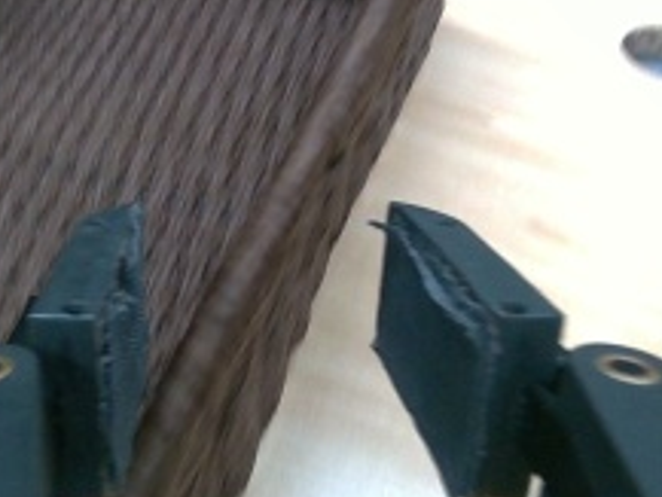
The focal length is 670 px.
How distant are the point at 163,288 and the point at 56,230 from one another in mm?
52

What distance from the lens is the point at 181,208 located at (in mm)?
260

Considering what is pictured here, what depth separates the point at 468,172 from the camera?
0.997 feet

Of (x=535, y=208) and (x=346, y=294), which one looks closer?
(x=346, y=294)

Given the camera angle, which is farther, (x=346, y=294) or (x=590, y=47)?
(x=590, y=47)

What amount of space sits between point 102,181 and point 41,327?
8.23 inches

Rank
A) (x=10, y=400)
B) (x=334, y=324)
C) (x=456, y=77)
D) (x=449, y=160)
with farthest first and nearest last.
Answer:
(x=456, y=77)
(x=449, y=160)
(x=334, y=324)
(x=10, y=400)

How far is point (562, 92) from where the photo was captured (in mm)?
345

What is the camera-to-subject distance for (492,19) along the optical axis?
15.07 inches

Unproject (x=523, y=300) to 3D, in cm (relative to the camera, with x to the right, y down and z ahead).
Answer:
(2.1, 0.6, 7.9)

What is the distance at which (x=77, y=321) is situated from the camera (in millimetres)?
68

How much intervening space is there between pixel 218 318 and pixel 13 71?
26.2cm

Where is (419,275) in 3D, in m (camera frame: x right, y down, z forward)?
(0.011, 0.004, 0.092)

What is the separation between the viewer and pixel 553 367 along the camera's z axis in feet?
0.25

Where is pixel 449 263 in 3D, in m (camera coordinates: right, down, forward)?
(0.015, 0.002, 0.088)

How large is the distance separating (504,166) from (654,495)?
0.26m

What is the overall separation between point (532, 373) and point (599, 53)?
1.102 feet

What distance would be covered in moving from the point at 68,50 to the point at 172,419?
280 millimetres

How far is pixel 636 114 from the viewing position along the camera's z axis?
34.0 centimetres

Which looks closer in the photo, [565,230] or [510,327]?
[510,327]

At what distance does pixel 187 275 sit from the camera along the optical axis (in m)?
0.24

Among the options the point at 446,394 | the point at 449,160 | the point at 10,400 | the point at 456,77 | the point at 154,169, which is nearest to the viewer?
the point at 10,400

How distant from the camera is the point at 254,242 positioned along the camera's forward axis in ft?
0.37
